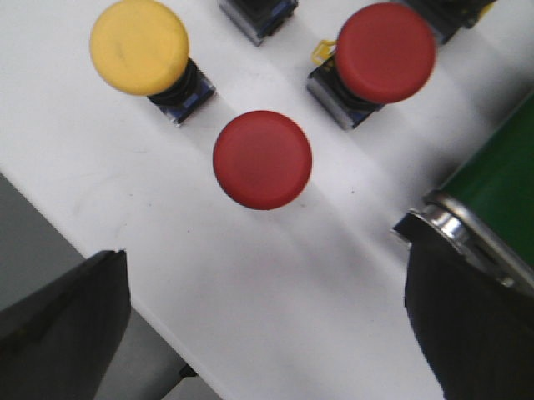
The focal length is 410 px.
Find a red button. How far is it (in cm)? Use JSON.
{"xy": [262, 159], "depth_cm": 15.7}
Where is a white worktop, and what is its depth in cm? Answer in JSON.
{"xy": [167, 242], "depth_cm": 23.0}
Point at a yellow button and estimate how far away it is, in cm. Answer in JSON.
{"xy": [139, 46], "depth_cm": 15.9}
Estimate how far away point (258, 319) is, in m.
0.229
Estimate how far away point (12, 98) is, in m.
0.234
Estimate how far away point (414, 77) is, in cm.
15.8
